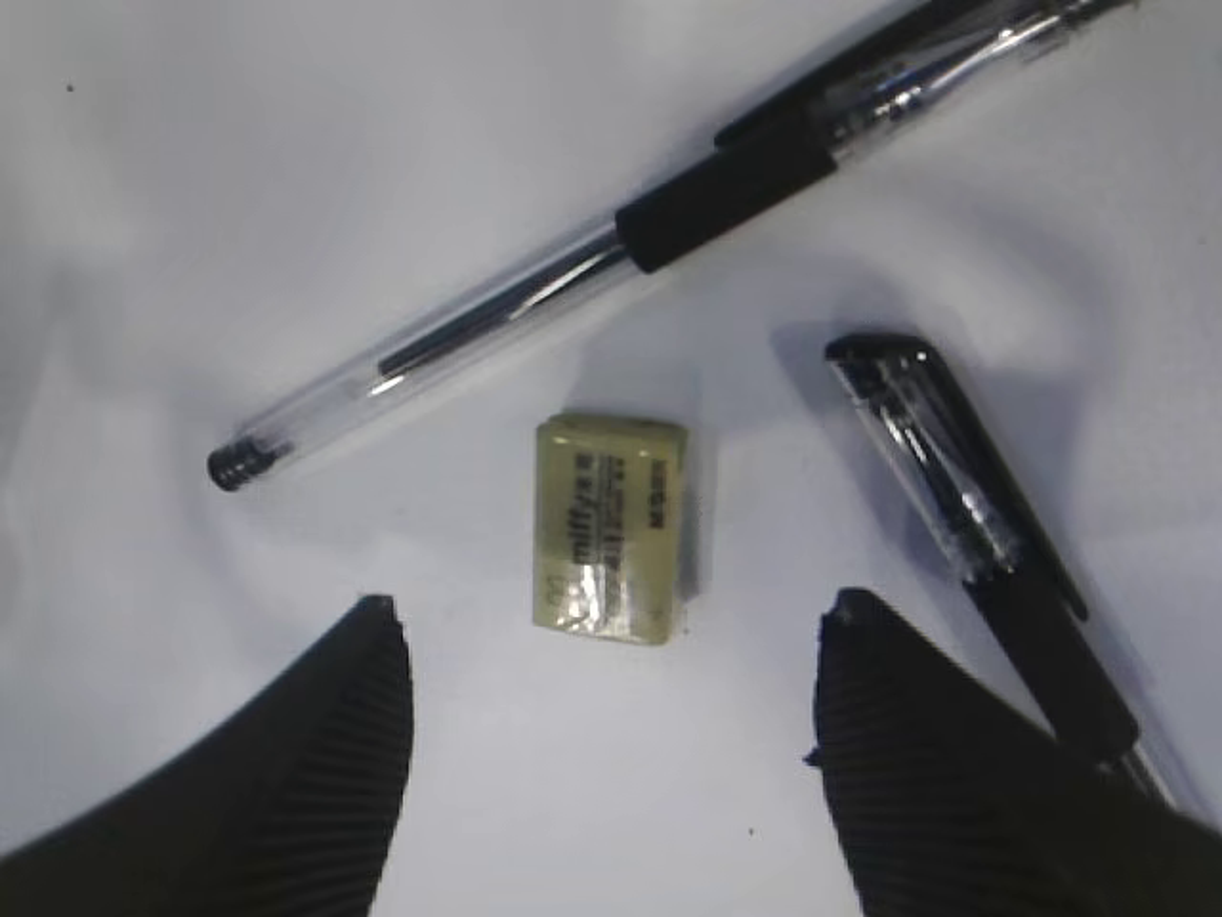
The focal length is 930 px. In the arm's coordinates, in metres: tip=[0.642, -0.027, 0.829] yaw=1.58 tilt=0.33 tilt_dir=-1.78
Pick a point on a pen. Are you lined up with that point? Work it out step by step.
Pen: at (913, 409)
Spot straight below the gripper: (642, 553)
Offset right in the picture ≈ 0.035 m
Offset up in the picture ≈ 0.024 m
Picture right, in the arm's axes = (cos(yaw), sin(yaw)) = (cos(1.58), sin(1.58)) = (-0.009, 1.000)
Picture up, in the arm's axes = (-sin(yaw), cos(yaw)) = (-1.000, -0.009)
Move = offset right × picture right + offset up × picture up = 0.035 × (-0.009, 1.000) + 0.024 × (-1.000, -0.009) = (-0.024, 0.035) m
New position = tip + move = (0.642, -0.027) + (-0.024, 0.035) = (0.618, 0.008) m
Distance to move = √((-0.024)² + 0.035²) = 0.042 m
Lined up (within 0.02 m)? 0.042 ≥ 0.02, so no
